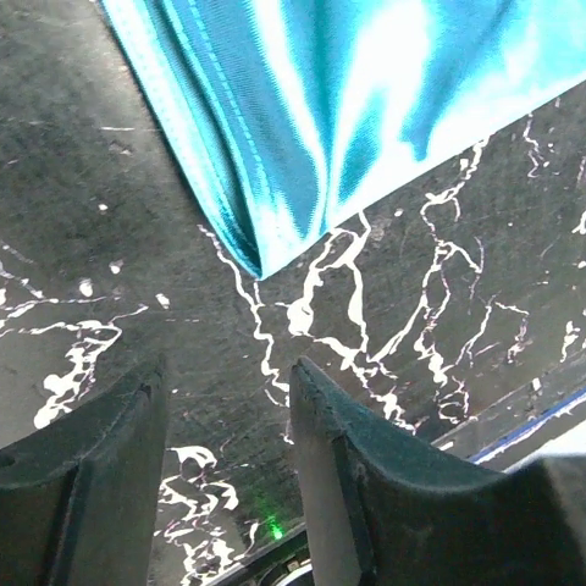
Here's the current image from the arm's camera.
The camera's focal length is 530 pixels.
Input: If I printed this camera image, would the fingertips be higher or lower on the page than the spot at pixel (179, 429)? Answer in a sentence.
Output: The fingertips are higher in the camera image.
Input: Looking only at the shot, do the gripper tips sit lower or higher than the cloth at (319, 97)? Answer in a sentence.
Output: The gripper tips are lower in the shot.
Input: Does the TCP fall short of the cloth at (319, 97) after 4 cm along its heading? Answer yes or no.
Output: yes
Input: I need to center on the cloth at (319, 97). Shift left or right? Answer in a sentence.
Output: The side of the gripper that the cloth at (319, 97) is on is the right.
